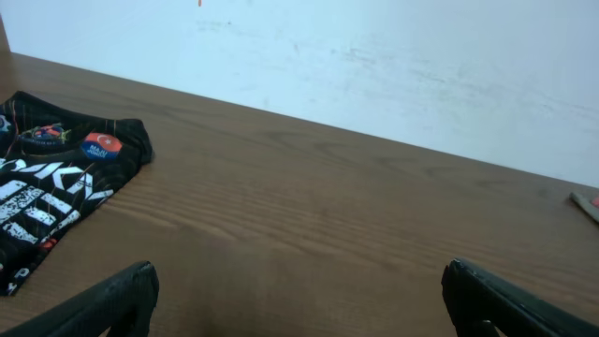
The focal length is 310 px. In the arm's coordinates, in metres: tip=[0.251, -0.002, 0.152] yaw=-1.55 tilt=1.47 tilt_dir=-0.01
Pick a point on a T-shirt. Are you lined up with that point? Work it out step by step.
T-shirt: at (73, 154)
Going straight down, the gripper lands: below the image
Gap right in the image ≈ -0.218 m
Gap up in the image ≈ 0.222 m
Image right, in the arm's axes = (cos(yaw), sin(yaw)) = (cos(-1.55), sin(-1.55)) = (0.021, -1.000)
Image up, in the arm's axes = (-sin(yaw), cos(yaw)) = (1.000, 0.021)
Move = gap right × image right + gap up × image up = -0.218 × (0.021, -1.000) + 0.222 × (1.000, 0.021) = (0.217, 0.223) m
Target = tip + move = (0.251, -0.002) + (0.217, 0.223) = (0.468, 0.221) m
Length of the move = √(0.217² + 0.223²) = 0.311 m
Lined up (within 0.02 m)? 0.311 ≥ 0.02, so no
